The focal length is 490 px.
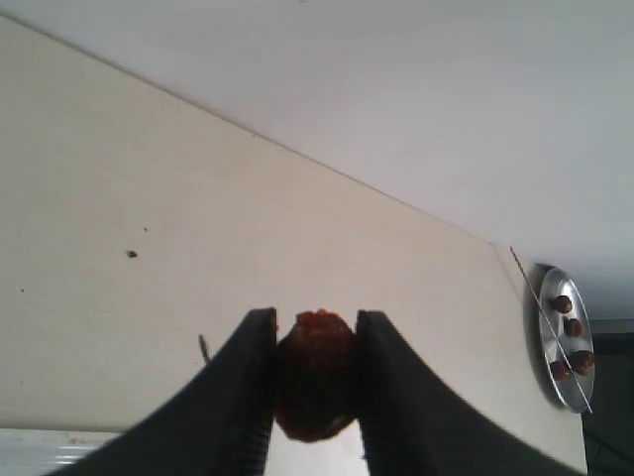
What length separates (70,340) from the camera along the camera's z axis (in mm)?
253

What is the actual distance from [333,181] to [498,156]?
0.459 ft

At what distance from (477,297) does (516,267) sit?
134 mm

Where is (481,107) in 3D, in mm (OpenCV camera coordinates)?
(114, -74, 335)

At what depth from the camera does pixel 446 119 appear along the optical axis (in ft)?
1.153

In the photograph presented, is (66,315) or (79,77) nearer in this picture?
(66,315)

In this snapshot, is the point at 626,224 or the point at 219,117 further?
the point at 626,224

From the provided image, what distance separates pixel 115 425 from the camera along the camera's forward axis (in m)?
0.260

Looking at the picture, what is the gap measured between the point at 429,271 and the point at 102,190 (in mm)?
347

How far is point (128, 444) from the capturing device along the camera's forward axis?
0.064m

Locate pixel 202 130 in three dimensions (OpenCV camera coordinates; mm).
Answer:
(-79, -60, 342)

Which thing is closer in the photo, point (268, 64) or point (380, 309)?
point (268, 64)

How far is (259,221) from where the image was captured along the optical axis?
36.2 cm

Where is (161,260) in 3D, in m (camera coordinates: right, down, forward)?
(-0.094, 0.027, 0.299)

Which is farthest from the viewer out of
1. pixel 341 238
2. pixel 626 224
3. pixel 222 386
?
pixel 626 224

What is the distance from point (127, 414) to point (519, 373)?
510 mm

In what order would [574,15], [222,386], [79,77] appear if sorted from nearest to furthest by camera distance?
1. [222,386]
2. [574,15]
3. [79,77]

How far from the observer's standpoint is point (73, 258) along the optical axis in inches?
10.35

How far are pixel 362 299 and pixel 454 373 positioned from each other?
0.520 feet

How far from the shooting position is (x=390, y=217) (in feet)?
1.604

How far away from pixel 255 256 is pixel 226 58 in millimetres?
137

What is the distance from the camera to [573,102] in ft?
1.057

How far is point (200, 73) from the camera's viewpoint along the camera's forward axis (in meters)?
0.311
